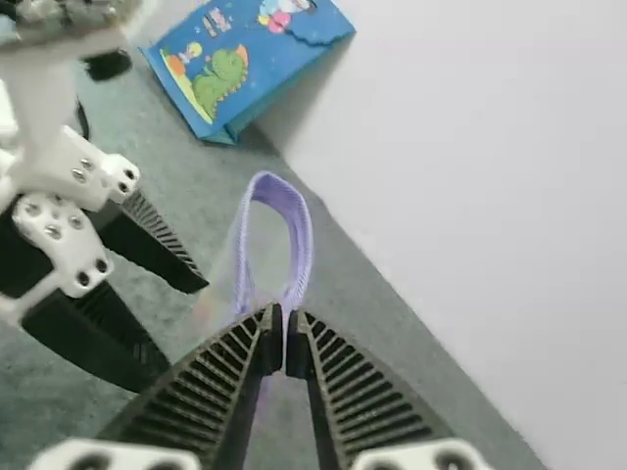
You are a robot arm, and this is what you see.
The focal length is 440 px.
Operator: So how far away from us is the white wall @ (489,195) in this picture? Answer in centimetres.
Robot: Relative to the camera, the white wall @ (489,195) sits at a depth of 54.1 cm.
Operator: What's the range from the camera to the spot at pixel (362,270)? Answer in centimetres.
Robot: Along the camera's viewing axis, the spot at pixel (362,270) is 61.4 cm out.
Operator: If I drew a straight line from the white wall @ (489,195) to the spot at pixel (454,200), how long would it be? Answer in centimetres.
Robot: A straight line from the white wall @ (489,195) to the spot at pixel (454,200) would be 4.4 cm long.
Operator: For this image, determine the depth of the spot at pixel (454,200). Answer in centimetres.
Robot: The spot at pixel (454,200) lies at roughly 56.9 cm from the camera.
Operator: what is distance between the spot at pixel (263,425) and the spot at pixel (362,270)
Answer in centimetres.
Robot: A straight line from the spot at pixel (263,425) to the spot at pixel (362,270) would be 28.7 cm long.
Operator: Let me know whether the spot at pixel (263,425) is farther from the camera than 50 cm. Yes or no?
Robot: No.
